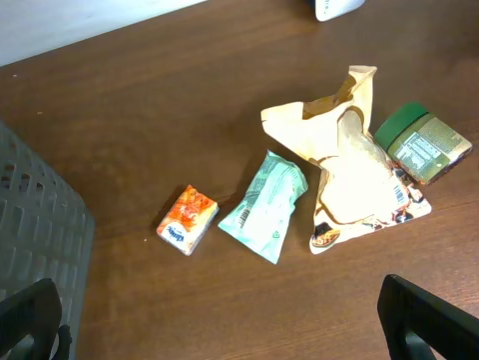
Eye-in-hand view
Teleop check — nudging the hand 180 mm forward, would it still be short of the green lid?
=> yes
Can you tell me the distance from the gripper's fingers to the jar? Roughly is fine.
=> 355 mm
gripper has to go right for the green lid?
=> yes
